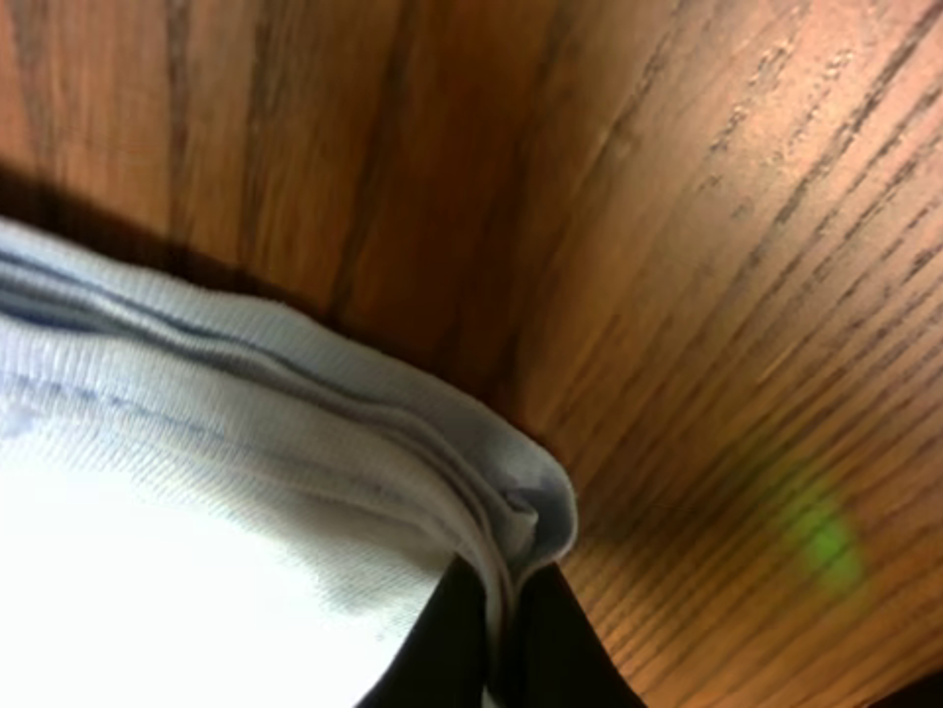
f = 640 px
| the corner fabric @ [189, 490] up/down offset (gripper frame) | 16mm up. |
| the corner fabric @ [189, 490] lateral offset from jaws | 44mm left. |
